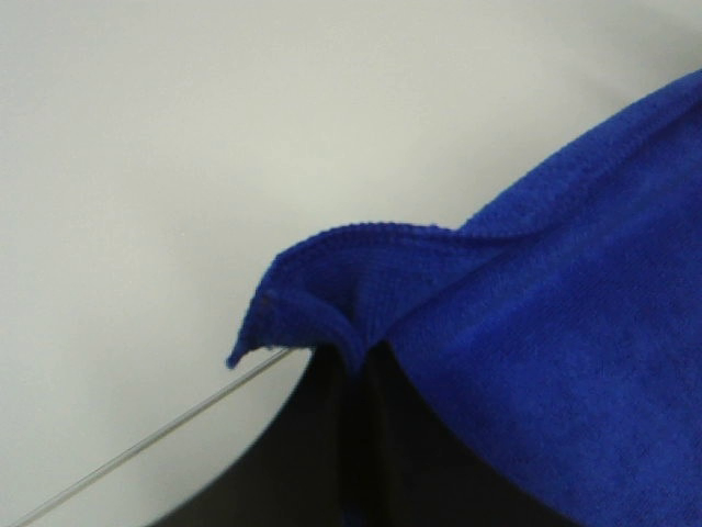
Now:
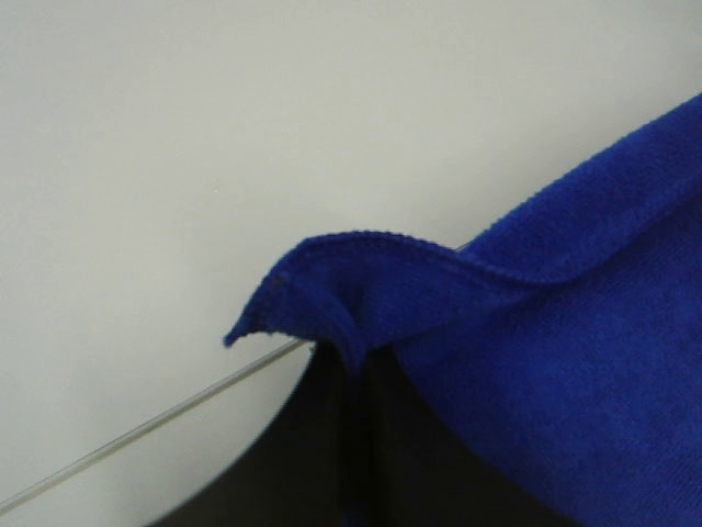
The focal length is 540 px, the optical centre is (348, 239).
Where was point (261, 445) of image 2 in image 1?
on the gripper
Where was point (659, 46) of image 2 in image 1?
[560, 82]
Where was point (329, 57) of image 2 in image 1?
[274, 100]
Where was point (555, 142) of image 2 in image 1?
[471, 175]
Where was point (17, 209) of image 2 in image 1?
out of view
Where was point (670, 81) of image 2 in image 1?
[568, 115]
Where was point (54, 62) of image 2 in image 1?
[16, 113]
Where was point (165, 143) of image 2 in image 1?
[127, 189]
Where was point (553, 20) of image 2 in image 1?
[470, 59]
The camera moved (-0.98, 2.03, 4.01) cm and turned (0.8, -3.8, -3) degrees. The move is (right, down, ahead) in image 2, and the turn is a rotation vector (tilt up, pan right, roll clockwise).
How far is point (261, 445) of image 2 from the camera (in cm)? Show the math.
In image 1: it moves with the camera, so can't triangulate
Depth ≈ 7.8 cm
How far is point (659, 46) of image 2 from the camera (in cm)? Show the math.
In image 1: (560, 82)
Lens distortion: small
Corrected for the turn = (560, 82) rotated by (-0.8, 3.8, 3) degrees = (610, 98)
Shift in y = 98 − 46 = 52 px
Pixels from centre = 98 − 239 = -141 px
Depth = (focal length × move down − pixels from centre × move ahead) ÷ shift = (540 × 2.03 − (-141) × 4.01) ÷ 52 = (1096.2 − (-565.41)) ÷ 52 = 1661.61 ÷ 52 = 32.0 cm
